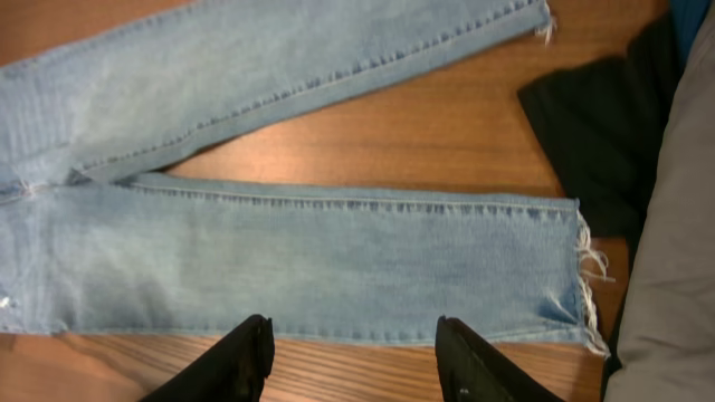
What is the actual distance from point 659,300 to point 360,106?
0.303m

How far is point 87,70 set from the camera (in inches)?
20.08

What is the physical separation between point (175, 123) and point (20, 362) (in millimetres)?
442

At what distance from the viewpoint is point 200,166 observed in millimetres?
443

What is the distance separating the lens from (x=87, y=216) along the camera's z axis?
500mm

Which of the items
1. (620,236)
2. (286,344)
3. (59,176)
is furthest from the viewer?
(59,176)

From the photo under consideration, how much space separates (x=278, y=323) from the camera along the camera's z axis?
0.401 m

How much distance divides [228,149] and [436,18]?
27.1 centimetres

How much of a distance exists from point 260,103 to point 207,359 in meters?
0.385

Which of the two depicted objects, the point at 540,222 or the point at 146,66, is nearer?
the point at 540,222

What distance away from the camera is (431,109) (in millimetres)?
356

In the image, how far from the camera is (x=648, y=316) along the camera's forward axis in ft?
0.890

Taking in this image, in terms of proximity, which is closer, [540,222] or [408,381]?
[540,222]

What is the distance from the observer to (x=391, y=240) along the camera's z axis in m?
0.364

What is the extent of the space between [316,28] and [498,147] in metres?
0.233

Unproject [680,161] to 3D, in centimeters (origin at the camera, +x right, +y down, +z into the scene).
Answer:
(24.1, -2.8, 26.4)

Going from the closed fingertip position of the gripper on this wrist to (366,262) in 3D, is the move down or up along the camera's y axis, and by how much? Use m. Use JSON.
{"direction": "down", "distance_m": 0.030}

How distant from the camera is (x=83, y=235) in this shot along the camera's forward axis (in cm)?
50.1

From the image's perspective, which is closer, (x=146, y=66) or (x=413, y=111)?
(x=413, y=111)

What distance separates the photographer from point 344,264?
0.379 metres

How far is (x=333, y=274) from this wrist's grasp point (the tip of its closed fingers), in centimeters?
29.2

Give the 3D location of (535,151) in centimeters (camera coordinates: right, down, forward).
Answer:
(16.4, -4.4, 32.6)

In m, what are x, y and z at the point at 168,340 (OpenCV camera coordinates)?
(-0.233, 0.176, 0.450)

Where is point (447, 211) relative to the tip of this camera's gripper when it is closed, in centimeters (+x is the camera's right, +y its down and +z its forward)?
(9.0, -2.3, 25.3)

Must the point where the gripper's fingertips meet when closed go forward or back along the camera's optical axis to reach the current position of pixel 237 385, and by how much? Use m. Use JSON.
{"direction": "back", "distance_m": 0.022}

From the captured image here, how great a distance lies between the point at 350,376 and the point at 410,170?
0.222 m

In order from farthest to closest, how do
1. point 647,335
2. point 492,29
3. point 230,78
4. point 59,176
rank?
point 59,176 > point 230,78 > point 492,29 > point 647,335
